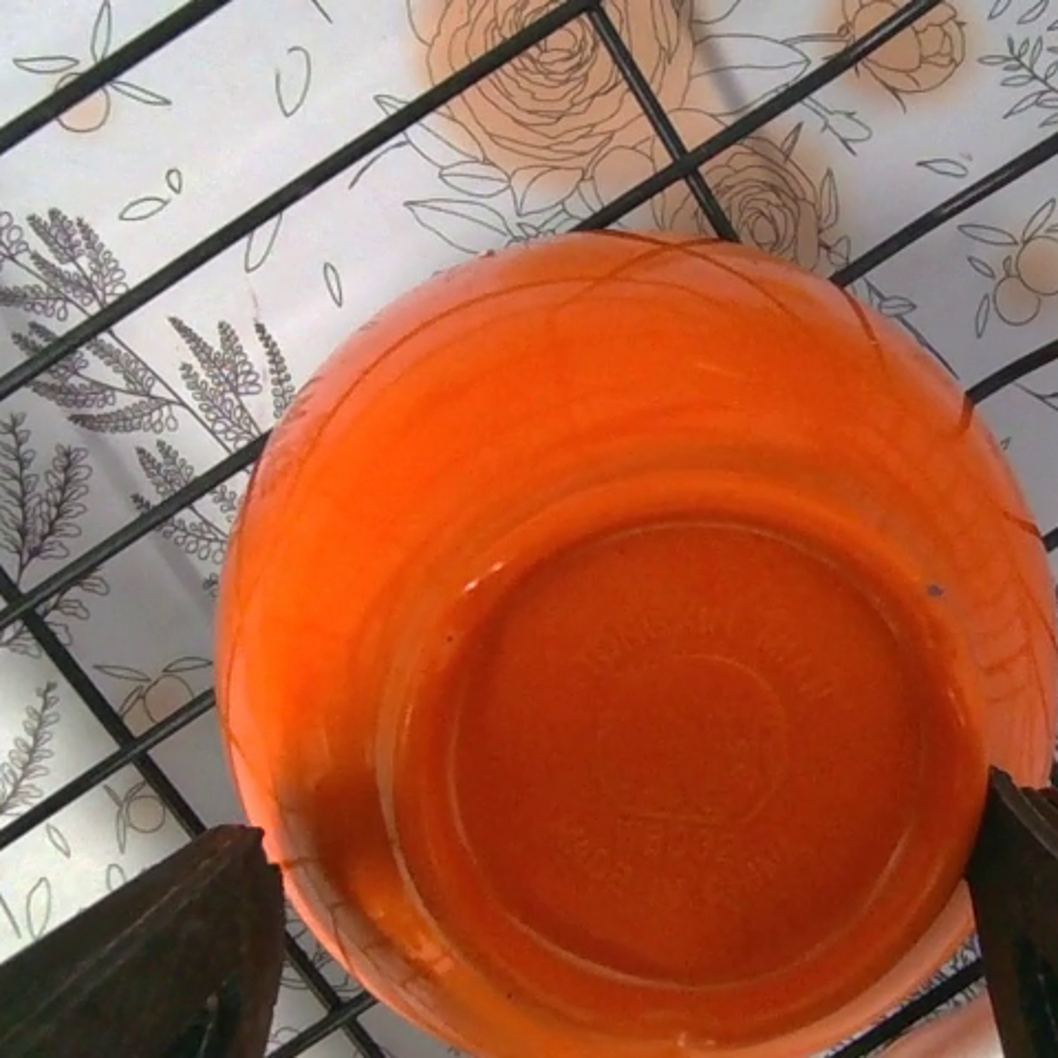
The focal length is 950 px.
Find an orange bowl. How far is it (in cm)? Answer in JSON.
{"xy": [640, 671], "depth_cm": 8.6}
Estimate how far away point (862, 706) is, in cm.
8.8
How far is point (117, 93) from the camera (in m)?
0.150
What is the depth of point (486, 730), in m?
0.085
